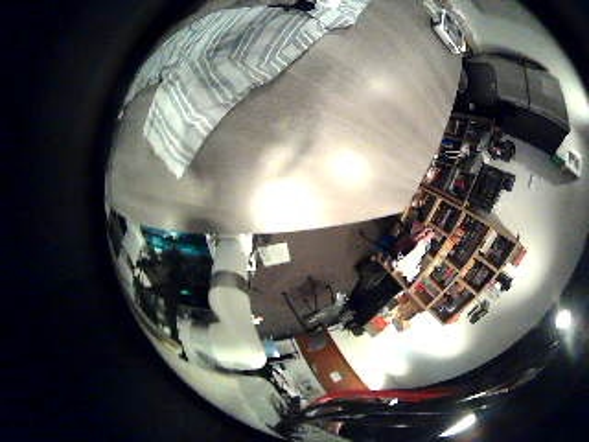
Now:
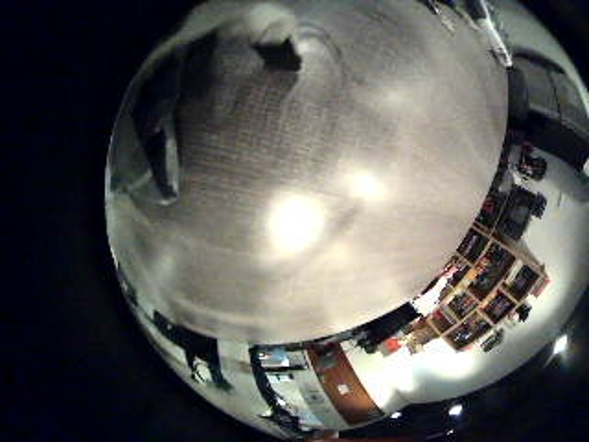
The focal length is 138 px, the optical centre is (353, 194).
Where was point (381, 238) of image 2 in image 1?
[375, 109]
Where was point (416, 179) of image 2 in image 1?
[388, 88]
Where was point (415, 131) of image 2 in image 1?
[387, 70]
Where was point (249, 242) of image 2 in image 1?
[329, 84]
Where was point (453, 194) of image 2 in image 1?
[410, 109]
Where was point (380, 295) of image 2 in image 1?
[374, 170]
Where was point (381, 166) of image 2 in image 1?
[375, 77]
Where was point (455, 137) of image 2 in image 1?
[406, 79]
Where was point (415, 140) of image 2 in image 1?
[387, 73]
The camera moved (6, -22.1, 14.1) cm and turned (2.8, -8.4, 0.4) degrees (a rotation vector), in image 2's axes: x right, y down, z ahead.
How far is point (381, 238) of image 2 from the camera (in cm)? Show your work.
Same point in image 1: (375, 109)
Lens distortion: too large to triangulate
Depth by eye ≈ 13.5 cm
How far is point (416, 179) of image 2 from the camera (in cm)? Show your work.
Same point in image 1: (388, 88)
Lens distortion: too large to triangulate
Depth by eye ≈ 12.2 cm
